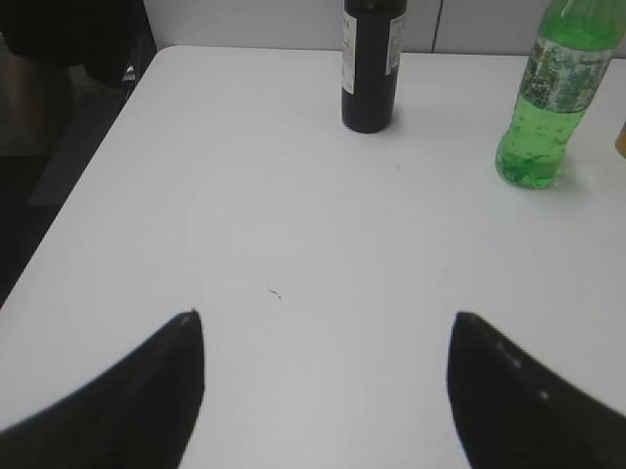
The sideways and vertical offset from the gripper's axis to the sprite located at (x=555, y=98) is 18.8 centimetres right and 2.9 centimetres up.
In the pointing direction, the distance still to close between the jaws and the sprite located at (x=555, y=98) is 29.8 centimetres.
